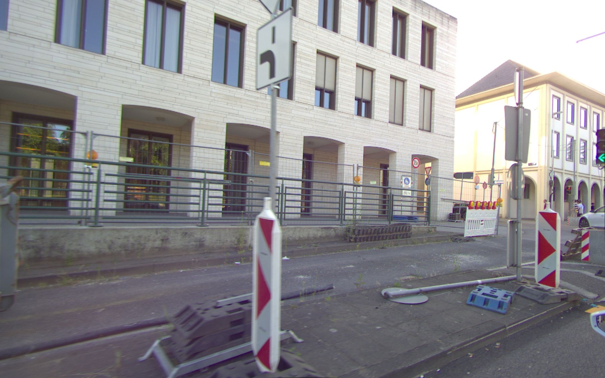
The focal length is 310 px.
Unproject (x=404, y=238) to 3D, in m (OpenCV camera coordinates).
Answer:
(3.05, 1.39, 9.49)

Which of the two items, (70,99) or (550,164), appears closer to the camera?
(70,99)

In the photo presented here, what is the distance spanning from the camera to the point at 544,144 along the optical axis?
1015 inches

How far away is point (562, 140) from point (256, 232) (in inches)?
1254

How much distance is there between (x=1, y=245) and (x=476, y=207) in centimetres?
1228

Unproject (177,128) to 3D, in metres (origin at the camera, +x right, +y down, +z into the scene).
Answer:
(-5.79, -2.76, 14.13)

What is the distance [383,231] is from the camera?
9200 millimetres

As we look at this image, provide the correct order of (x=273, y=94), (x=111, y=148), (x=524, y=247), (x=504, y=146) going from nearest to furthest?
(x=273, y=94)
(x=504, y=146)
(x=524, y=247)
(x=111, y=148)

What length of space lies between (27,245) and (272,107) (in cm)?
521

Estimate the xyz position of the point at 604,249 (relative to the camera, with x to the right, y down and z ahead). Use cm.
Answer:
(611, 115, 632)

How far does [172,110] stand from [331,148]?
9.31m

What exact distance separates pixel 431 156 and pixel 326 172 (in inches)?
266

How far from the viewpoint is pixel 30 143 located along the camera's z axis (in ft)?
66.2

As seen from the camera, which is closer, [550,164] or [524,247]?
[524,247]

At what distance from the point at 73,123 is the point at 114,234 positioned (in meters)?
8.81

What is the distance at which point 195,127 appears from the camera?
38.5 feet

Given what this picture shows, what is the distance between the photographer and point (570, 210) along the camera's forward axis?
75.7ft

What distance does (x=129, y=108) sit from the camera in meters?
11.7

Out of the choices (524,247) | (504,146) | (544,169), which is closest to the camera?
(504,146)

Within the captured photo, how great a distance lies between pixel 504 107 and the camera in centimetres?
523

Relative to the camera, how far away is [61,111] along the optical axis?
11.9 meters

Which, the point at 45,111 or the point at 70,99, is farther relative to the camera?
the point at 45,111

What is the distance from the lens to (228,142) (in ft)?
51.1
